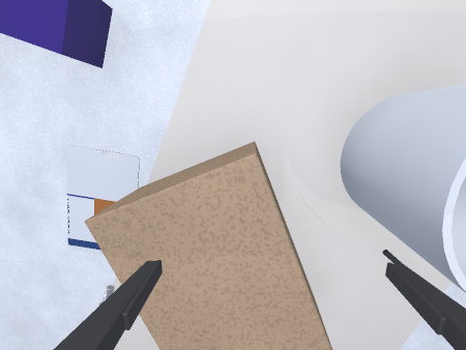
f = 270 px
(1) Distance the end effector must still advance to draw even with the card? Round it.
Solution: 4 in
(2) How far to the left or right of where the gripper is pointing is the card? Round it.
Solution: left 5 in
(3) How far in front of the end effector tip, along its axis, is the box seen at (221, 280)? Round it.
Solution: 1 in
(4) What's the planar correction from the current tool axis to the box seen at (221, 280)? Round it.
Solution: left 1 in; down 1 in
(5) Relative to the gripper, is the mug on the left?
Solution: no
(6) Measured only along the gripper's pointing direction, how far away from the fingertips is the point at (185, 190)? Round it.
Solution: 1 in
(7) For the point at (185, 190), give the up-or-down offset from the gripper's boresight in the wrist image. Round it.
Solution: up 1 in
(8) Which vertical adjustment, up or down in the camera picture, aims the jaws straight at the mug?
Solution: up
